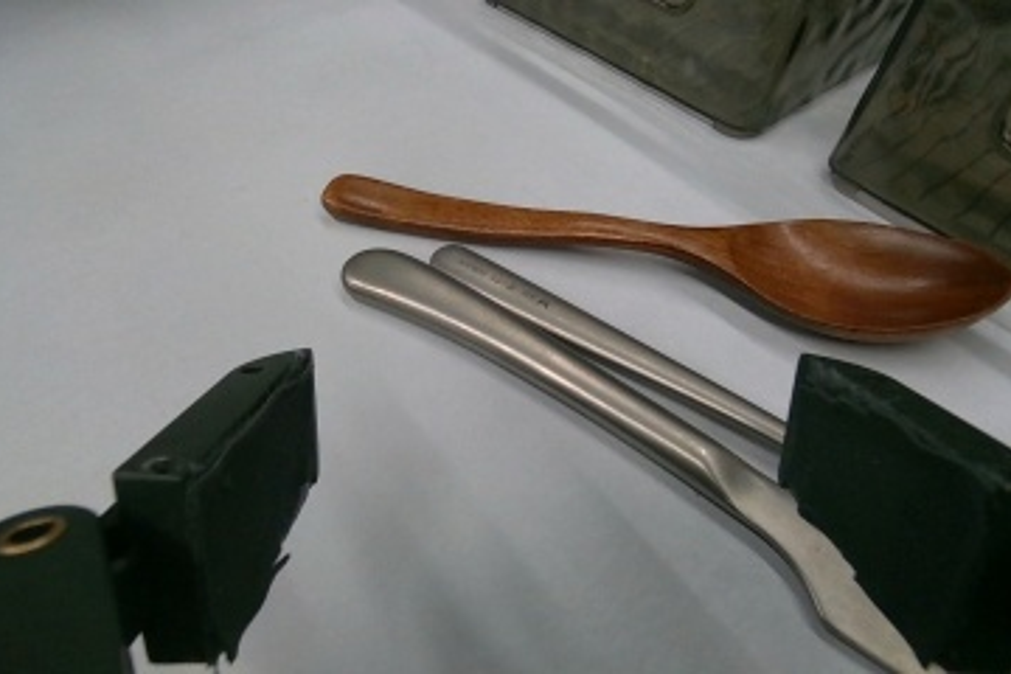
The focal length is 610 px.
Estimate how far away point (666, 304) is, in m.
0.164
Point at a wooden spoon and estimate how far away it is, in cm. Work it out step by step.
Location: (681, 254)
Edge pixels: (336, 216), (1007, 300)
Size in pixels = √((1007 − 336)² + (300 − 216)²) = 676 px
Physical size ≈ 17.6 cm
Distance from the camera = focal length × physical size ÷ size in pixels = 610 × 17.6 ÷ 676 = 15.9 cm
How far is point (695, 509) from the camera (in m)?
0.129
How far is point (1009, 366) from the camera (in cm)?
15.3
